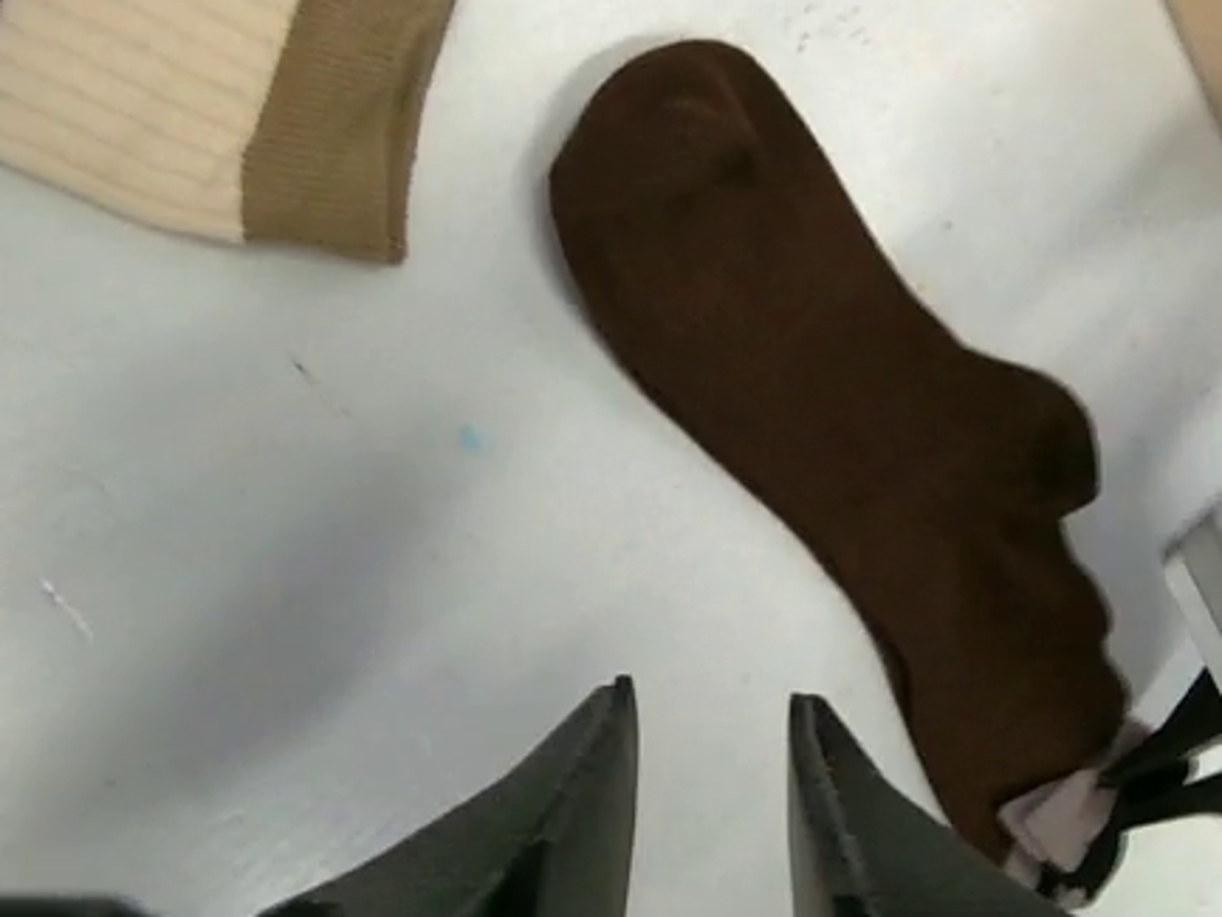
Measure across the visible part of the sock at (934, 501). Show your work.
Actual size ~ 24.1 cm
Endpoints: (622, 67), (1108, 743)
Size in the image = sqrt((1108 - 622)**2 + (743 - 67)**2) = 833 px
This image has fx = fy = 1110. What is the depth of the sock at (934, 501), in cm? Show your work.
Distance = focal length * actual size / size in the image = 1110 * 24.1 / 833 = 32.1 cm
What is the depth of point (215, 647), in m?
0.22
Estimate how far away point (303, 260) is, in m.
0.23
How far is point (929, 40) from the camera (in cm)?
32.2
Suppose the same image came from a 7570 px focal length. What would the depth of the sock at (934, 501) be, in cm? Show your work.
Distance = focal length * actual size / size in the image = 7570 * 24.1 / 833 = 219.0 cm
